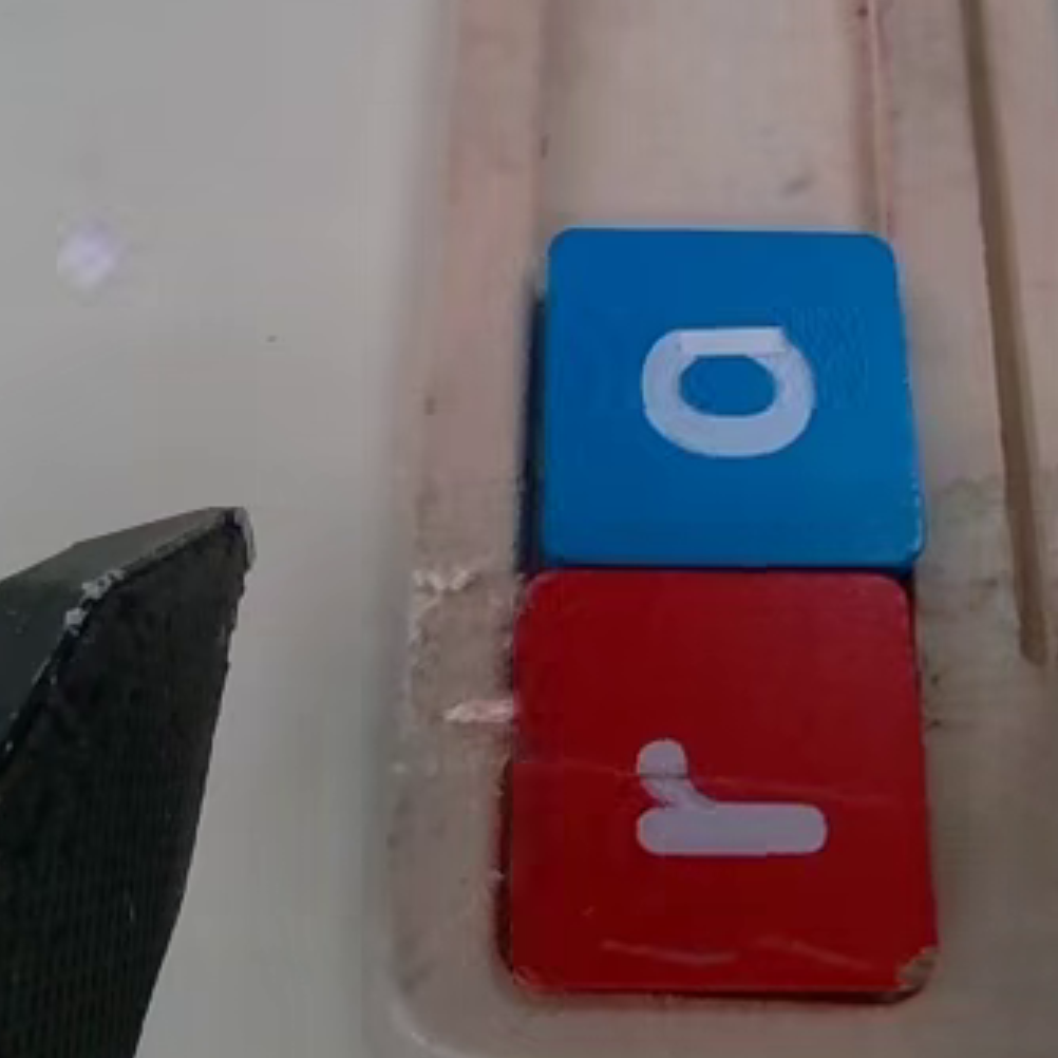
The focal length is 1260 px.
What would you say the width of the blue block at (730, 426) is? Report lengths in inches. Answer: 1.2 inches
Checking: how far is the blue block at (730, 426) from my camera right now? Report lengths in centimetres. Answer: 10.2 centimetres
